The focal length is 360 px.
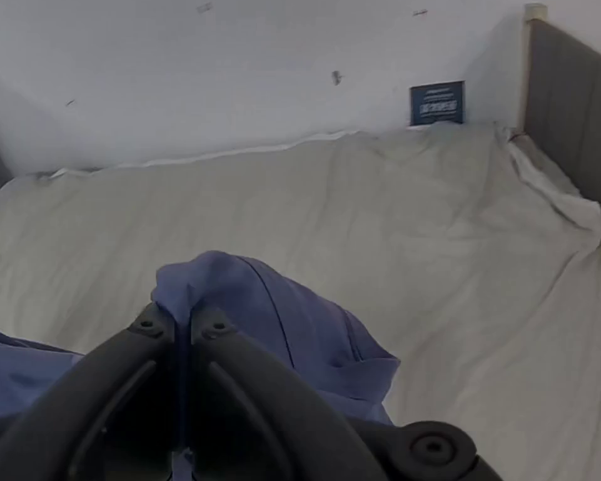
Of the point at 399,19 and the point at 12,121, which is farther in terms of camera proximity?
the point at 12,121

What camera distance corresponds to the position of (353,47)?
2.967 feet

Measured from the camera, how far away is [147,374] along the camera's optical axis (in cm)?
7.9

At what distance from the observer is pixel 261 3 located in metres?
0.817

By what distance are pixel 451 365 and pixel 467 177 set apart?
461 millimetres

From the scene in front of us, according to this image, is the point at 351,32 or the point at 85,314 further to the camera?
the point at 351,32

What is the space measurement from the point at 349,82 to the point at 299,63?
16.1 cm

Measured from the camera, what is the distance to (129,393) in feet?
0.231

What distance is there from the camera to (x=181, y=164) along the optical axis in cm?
107.5

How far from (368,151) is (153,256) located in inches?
24.65

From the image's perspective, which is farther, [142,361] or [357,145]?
[357,145]

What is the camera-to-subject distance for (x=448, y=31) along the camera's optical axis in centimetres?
85.8

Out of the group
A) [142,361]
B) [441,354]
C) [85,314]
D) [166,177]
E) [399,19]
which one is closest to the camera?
[142,361]

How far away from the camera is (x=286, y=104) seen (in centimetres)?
103.3

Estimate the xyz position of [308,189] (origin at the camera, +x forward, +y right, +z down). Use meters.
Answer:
(0.889, 0.020, -0.126)

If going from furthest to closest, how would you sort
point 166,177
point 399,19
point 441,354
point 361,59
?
1. point 166,177
2. point 361,59
3. point 399,19
4. point 441,354

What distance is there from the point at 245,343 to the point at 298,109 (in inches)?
40.93

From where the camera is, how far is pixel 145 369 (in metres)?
0.079

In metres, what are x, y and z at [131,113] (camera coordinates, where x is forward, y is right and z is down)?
(1.066, -0.577, -0.431)

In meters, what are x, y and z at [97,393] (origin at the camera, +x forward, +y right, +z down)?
(0.063, -0.039, 0.035)

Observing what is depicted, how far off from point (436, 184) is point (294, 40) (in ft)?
1.788

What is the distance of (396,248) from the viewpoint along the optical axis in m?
0.712

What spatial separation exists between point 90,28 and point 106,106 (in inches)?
11.59
